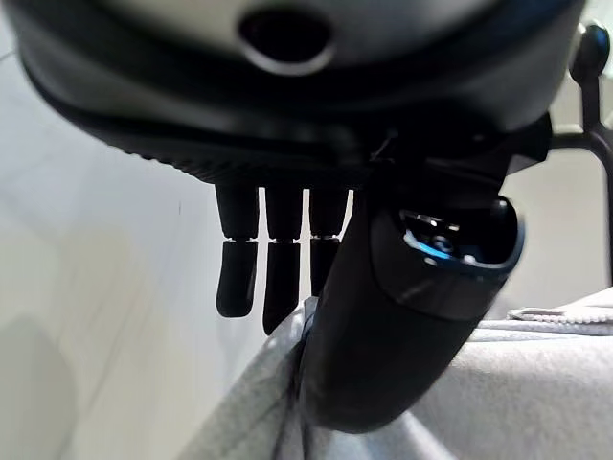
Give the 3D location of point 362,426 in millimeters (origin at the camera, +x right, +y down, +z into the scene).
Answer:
(13, 56, 88)

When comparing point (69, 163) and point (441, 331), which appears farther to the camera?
point (69, 163)

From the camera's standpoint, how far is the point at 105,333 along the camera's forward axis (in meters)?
0.165

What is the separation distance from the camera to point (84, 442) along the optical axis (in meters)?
0.147

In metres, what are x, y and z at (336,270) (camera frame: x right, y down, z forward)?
(0.004, 0.008, 0.074)

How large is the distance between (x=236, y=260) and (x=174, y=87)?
102mm

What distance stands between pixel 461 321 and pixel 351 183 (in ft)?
0.149

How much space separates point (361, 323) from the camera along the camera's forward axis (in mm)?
69

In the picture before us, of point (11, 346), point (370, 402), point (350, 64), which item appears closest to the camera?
point (350, 64)

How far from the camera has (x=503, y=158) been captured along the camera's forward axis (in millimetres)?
60

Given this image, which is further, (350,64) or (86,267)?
(86,267)

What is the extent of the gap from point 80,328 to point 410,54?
0.628 feet

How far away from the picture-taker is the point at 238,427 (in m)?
0.084

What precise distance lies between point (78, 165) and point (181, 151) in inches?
5.50

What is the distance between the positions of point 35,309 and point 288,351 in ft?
0.424

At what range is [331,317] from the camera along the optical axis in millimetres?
75

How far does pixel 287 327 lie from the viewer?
99 mm

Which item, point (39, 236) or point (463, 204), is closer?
point (463, 204)

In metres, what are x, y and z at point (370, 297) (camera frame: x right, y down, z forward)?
(0.011, 0.013, 0.066)

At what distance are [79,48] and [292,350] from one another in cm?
8.8

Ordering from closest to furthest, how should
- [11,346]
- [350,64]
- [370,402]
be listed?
[350,64], [370,402], [11,346]

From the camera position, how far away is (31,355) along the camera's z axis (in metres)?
0.131

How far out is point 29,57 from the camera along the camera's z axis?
43mm
